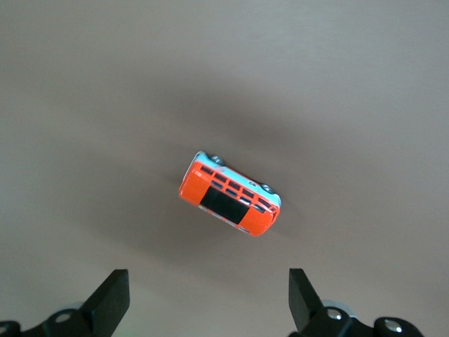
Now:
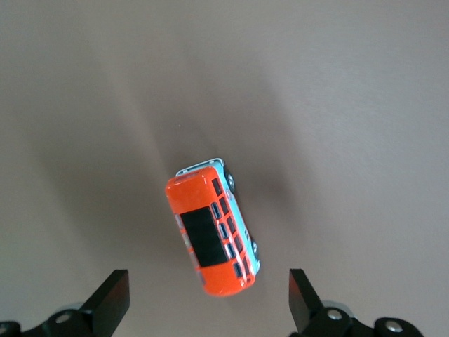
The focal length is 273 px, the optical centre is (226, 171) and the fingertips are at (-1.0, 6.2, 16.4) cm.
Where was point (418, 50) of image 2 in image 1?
out of view
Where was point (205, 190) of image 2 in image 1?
[202, 178]
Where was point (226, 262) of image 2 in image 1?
[248, 208]
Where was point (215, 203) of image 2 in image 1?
[213, 181]
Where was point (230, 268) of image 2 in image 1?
[254, 211]
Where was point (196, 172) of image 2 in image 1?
[189, 172]
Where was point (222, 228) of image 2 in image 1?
[229, 191]
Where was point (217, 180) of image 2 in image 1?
[204, 165]
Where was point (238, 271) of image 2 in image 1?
[260, 208]
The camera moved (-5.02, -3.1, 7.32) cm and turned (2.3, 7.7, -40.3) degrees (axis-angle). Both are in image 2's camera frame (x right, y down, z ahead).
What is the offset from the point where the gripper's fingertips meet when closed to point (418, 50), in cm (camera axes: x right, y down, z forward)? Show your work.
Same point in image 1: out of view, so can't triangulate
Depth ≈ 21.6 cm
Right of the camera ≈ 15.4 cm
Down from the camera ≈ -9.7 cm
From the fingertips = (right, down, depth) - fingertips = (15.4, -9.7, 21.6) - (-1.0, 6.2, 16.4) = (16.4, -15.9, 5.2) cm
Between the fingers? no
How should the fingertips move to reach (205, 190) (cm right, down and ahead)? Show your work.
Same point in image 1: (202, 178)
Lens distortion: small
Corrected for the turn = (202, 178) rotated by (-2.3, -7.7, 40.3) degrees = (165, 158)
Shift in x = 165 - 205 = -40 px
Pixels from centre = 165 - 226 = -61 px
Depth = (focal length * move right - pixels from centre * move ahead) / shift = (273 * (-5.02) - (-61) * 7.32) / (-40) = (-1370.46 - (-446.52)) / (-40) = -923.94 / (-40) = 23.1 cm
Right of the camera = (x - centre x) * depth / focal length = (205 - 226) * 23.1 / 273 = -1.8 cm
Down from the camera = (y - centre y) * depth / focal length = (190 - 171) * 23.1 / 273 = 1.6 cm
From the fingertips = (right, down, depth) - fingertips = (-1.8, 1.6, 23.1) - (-1.0, 6.2, 16.4) = (-0.8, -4.6, 6.7) cm
Between the fingers? no
